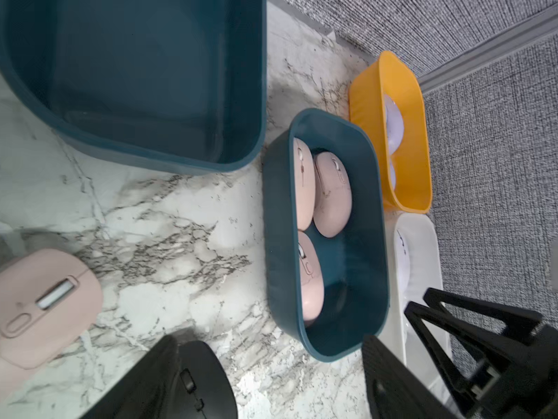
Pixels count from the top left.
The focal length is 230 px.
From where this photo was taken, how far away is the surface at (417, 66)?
59.6 cm, roughly.

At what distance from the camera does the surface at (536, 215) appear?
The depth is 53.4 cm.

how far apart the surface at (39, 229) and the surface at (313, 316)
About 24.2 cm, straight-line.

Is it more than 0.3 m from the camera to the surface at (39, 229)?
no

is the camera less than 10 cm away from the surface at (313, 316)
no

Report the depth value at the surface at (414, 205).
That's 42.5 cm.

